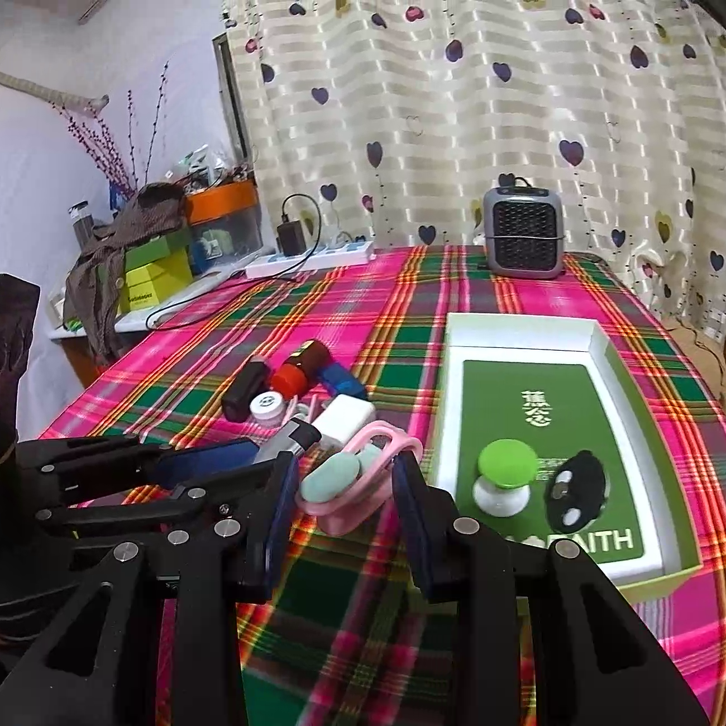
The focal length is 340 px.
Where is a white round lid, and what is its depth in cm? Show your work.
Location: (267, 404)
Endpoints: (250, 412), (284, 399)
Apparent size = sqrt((284 - 250)^2 + (412 - 399)^2) = 36 px
Actual size ≈ 2.9 cm
Distance from the camera = focal length * actual size / apparent size = 340 * 2.9 / 36 = 27.4 cm
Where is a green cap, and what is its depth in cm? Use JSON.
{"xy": [506, 462], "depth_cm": 16.2}
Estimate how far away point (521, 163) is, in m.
0.565
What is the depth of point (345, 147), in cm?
71.3
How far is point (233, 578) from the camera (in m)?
0.065
